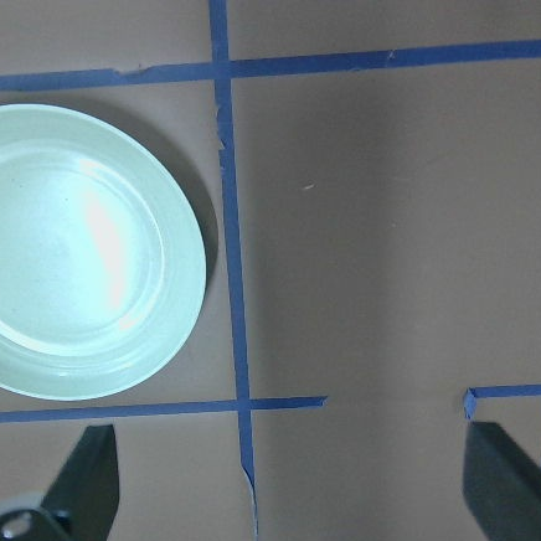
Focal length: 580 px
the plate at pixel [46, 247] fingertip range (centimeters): 27.3
